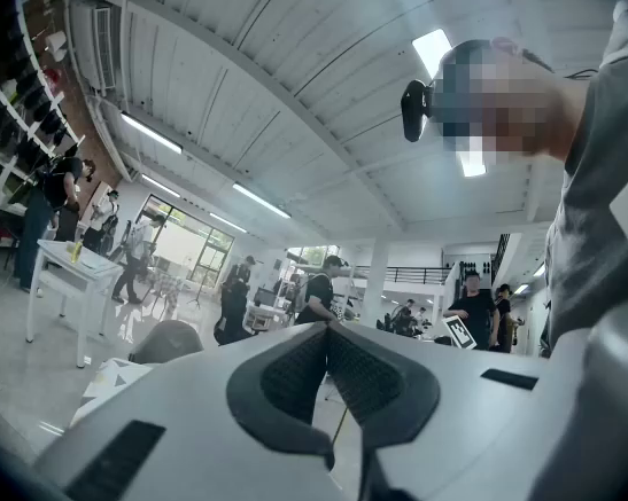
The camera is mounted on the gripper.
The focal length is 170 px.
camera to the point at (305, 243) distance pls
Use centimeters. 443.7 centimeters.
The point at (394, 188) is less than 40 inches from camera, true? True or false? False.
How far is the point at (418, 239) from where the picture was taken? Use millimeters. 2649 millimeters.
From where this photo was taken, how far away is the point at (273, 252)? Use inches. 200.0 inches.
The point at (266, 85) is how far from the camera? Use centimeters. 115.0 centimeters.
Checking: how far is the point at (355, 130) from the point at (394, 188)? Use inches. 40.9 inches.
